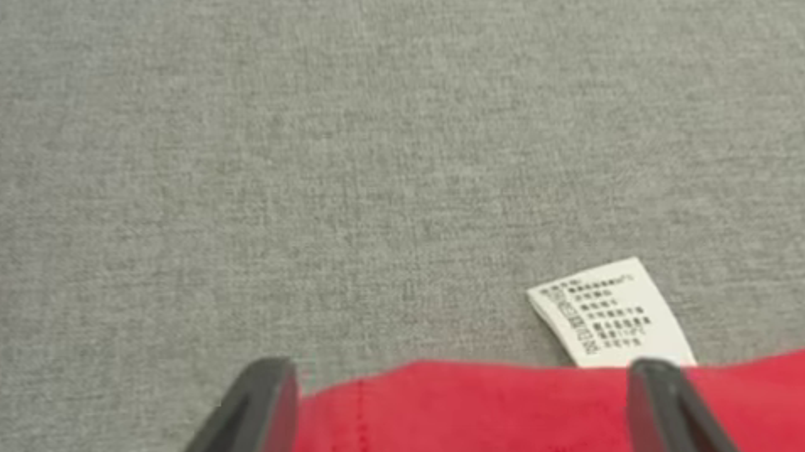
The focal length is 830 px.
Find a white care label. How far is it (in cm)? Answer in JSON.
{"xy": [611, 314], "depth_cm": 16.7}
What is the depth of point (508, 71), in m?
0.205
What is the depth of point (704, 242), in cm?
17.9
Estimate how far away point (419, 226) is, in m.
0.179
